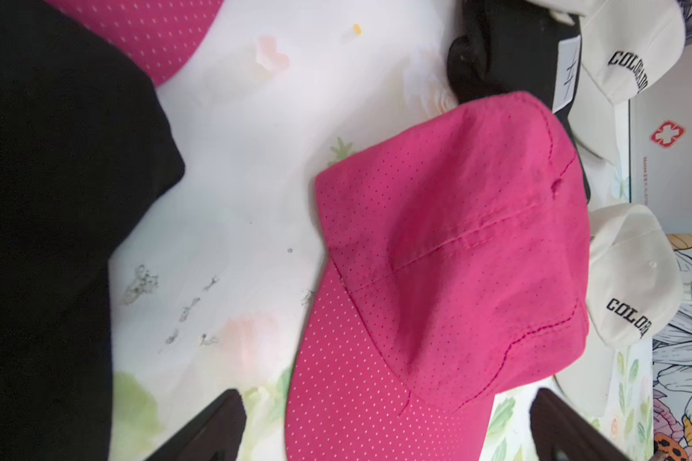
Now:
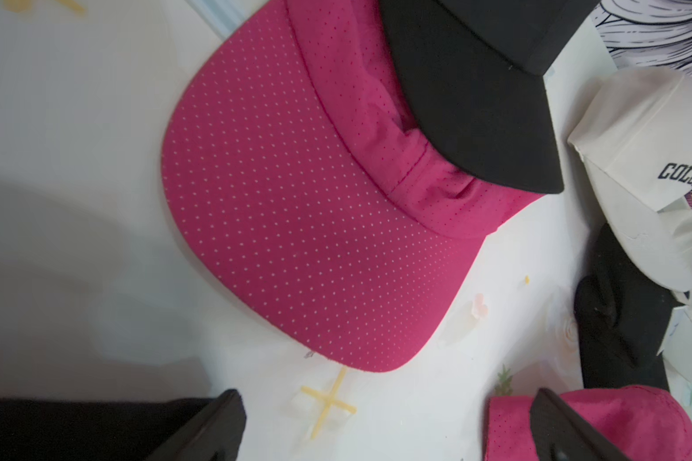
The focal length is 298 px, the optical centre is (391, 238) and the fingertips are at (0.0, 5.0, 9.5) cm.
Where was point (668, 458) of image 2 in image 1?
[517, 151]
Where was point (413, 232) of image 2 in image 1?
out of view
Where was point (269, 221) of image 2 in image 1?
out of view
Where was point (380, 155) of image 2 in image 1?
out of view
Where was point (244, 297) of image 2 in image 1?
out of view
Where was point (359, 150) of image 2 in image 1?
out of view
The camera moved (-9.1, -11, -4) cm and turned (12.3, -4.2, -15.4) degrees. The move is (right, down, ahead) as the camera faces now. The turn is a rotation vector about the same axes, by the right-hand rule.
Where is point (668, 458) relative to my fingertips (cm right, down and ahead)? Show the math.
Same point in image 1: (517, 151)
Lens distortion: small, but non-square pixels can throw off triangulation
Depth by eye ≈ 18.5 cm
Right of the camera ≈ 17.3 cm
Down from the camera ≈ 12.8 cm
From the fingertips = (right, down, depth) − fingertips = (17.3, 12.8, 18.5) − (0.0, 5.0, 9.5) = (17.3, 7.8, 9.0) cm
If I closed now, would that point be between the fingertips? no
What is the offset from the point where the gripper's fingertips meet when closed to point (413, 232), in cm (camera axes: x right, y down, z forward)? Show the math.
Same point in image 1: out of view, so can't triangulate
Depth by eye ≈ 15.5 cm
Right of the camera = (x − centre x) × depth ÷ focal length = (413 − 391) × 15.5 ÷ 298 = 1.1 cm
Down from the camera = (y − centre y) × depth ÷ focal length = (232 − 238) × 15.5 ÷ 298 = -0.3 cm
From the fingertips = (right, down, depth) − fingertips = (1.1, -0.3, 15.5) − (0.0, 5.0, 9.5) = (1.1, -5.3, 6.0) cm
If I closed now, would that point be between the fingertips? no
